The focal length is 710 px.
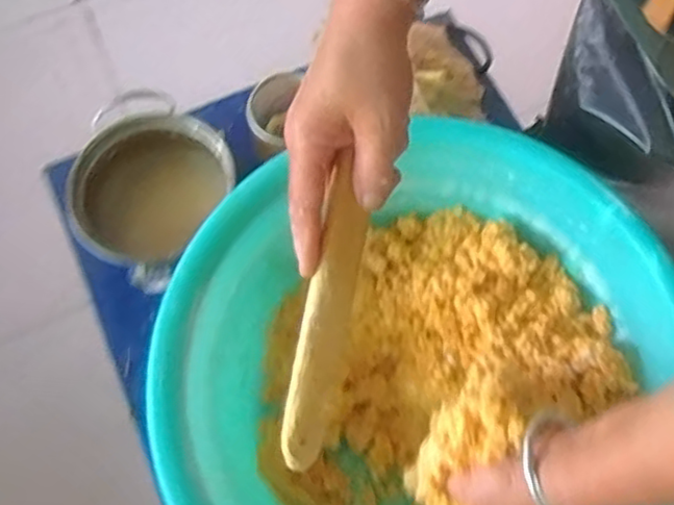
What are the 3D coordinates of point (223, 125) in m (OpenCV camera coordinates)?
(-0.127, -0.143, 0.790)

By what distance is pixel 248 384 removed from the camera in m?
0.677

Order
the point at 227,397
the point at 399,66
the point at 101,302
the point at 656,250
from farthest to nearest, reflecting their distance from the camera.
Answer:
the point at 101,302
the point at 227,397
the point at 656,250
the point at 399,66

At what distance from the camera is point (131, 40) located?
56.28 inches

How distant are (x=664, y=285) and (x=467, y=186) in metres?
0.192

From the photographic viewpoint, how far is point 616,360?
594 millimetres

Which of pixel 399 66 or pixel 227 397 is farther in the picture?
pixel 227 397

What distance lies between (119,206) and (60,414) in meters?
0.529

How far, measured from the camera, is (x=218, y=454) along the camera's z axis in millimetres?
582

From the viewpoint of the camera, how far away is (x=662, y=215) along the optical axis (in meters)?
0.627

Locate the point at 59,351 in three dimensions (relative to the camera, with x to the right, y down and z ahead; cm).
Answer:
(-43.8, 15.6, 114.2)

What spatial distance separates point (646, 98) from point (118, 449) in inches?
37.32

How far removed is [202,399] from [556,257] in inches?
13.53

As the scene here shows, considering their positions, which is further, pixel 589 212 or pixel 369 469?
pixel 369 469

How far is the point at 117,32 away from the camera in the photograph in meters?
1.393

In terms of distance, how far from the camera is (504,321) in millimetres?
624

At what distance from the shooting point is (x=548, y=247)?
660 mm

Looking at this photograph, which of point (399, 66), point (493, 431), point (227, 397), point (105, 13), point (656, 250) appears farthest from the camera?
point (105, 13)

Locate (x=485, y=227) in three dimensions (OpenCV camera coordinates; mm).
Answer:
(141, -24, 661)

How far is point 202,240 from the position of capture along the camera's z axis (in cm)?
57.4

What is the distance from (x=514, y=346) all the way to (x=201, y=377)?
26.7 cm

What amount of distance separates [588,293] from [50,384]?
84.7cm
